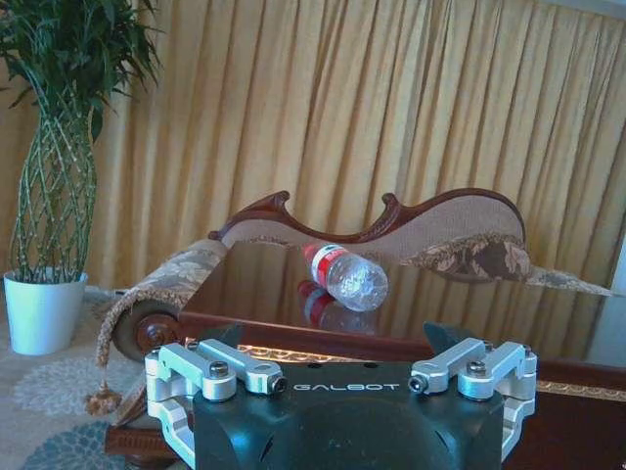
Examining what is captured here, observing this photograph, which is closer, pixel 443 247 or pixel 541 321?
pixel 541 321

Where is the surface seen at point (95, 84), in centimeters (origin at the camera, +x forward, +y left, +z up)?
(168.5, 96.3, 68.5)

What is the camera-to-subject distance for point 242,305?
441 millimetres

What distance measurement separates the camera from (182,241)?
8.185 ft

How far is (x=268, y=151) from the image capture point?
2.468 metres

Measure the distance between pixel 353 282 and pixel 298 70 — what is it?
2227 mm

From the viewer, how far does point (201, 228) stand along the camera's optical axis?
8.128ft

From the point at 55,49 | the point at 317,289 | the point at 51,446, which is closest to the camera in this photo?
the point at 317,289

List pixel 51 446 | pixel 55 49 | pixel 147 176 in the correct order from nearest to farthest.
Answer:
pixel 51 446 → pixel 55 49 → pixel 147 176

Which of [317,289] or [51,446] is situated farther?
[51,446]

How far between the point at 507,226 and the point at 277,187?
136.5 cm

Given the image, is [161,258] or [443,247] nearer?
[443,247]

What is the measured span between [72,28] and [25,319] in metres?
1.259

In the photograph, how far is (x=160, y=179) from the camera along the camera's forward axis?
2405 millimetres

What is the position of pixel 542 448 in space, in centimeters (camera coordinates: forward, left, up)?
(45.8, -27.3, -25.0)

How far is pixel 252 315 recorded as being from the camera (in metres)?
0.418

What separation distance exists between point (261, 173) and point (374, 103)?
0.853 m

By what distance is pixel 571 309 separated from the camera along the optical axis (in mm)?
682

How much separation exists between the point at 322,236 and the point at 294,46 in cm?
125.0

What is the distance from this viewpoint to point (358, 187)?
8.310 ft

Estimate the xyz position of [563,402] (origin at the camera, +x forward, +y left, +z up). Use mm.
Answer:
(447, -292, -190)

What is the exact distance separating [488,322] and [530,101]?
103.11 inches

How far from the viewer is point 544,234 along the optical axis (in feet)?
8.927
